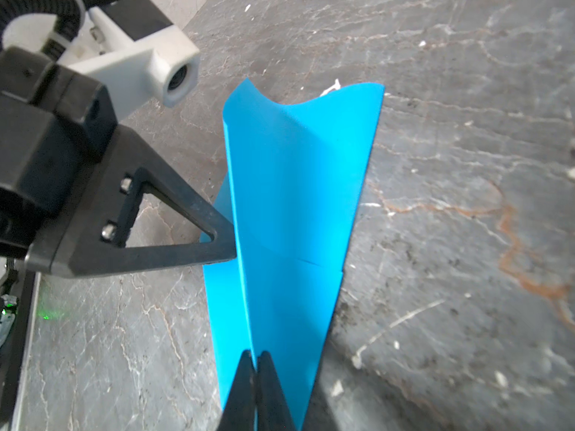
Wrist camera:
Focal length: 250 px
[request] Pixel (378, 370) — depth, in metres? Round it. Return JSON.
[reply] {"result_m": 0.09}
[request] Give the 3D distance separating pixel (232, 232) and pixel (50, 172). Give it in metres. Round it. Return JSON.
[reply] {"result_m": 0.08}
[request] Tell me the distance from the viewpoint to pixel (330, 271). Give it in metres. Round it. Return JSON.
[reply] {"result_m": 0.11}
[request] Range to pixel (50, 172), in metres? Round it. Return JSON.
[reply] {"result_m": 0.08}
[request] Quick sanity check: pixel (232, 232) more than 0.07 m out from the camera? Return JSON.
[reply] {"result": true}
[request] Tell me the distance from the viewpoint to pixel (464, 23). Give it in metres. Round it. Return JSON.
[reply] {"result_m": 0.14}
